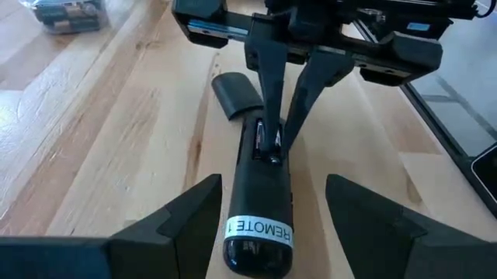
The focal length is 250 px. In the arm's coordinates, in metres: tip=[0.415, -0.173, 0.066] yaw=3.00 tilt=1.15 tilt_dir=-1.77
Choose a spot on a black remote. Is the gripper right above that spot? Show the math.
Black remote: at (260, 197)
Going straight down, the gripper lands at: (260, 226)
Gap right in the image ≈ 0.001 m
Gap up in the image ≈ 0.020 m
Image right, in the arm's axes = (cos(yaw), sin(yaw)) = (cos(3.00), sin(3.00)) = (-0.990, 0.141)
Image up, in the arm's axes = (-sin(yaw), cos(yaw)) = (-0.141, -0.990)
Move = gap right · image right + gap up · image up = 0.001 · (-0.990, 0.141) + 0.020 · (-0.141, -0.990) = (-0.004, -0.020) m
New position = tip + move = (0.415, -0.173) + (-0.004, -0.020) = (0.411, -0.193) m
Distance to move = √((-0.004)² + (-0.020)²) = 0.02040 m
Lined up (within 0.02 m)? 0.02040 ≥ 0.02, so no
